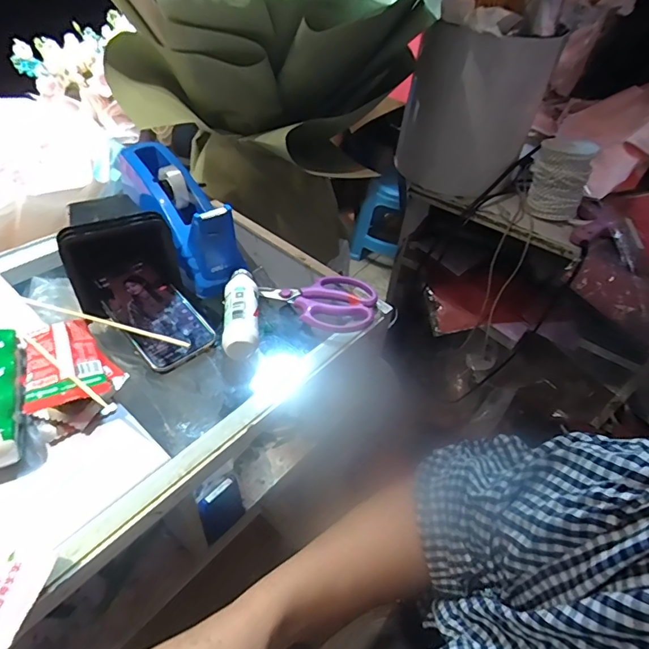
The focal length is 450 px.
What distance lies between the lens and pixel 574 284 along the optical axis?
0.739 meters

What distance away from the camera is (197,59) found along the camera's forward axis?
56.4cm

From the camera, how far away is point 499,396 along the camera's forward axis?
100.6cm

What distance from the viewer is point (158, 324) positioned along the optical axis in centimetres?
46.5

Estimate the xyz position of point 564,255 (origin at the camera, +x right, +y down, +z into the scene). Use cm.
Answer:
(40.4, -11.6, 74.9)

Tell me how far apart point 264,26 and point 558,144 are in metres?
0.510

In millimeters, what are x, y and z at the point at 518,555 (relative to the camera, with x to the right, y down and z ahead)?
(108, 129, 248)

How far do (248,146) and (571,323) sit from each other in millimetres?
654

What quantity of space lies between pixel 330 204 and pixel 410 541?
0.680m

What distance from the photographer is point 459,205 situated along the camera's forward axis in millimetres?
807

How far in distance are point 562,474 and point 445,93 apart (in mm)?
710

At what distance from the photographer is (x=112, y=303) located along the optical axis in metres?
0.472

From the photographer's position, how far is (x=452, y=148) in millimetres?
852

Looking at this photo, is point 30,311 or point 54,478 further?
point 30,311

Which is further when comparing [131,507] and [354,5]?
[354,5]

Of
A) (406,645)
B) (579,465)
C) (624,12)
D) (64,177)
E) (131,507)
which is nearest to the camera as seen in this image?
(579,465)

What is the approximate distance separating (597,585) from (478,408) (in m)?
0.848

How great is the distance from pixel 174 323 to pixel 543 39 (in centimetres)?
70.2

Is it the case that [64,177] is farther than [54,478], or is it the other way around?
[64,177]

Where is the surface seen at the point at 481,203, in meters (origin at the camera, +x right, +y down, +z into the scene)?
(0.292, -0.227, 0.831)

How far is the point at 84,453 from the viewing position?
381 millimetres

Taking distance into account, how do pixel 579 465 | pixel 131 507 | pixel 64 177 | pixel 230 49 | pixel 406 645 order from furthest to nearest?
pixel 64 177 → pixel 230 49 → pixel 406 645 → pixel 131 507 → pixel 579 465

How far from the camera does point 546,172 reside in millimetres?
759
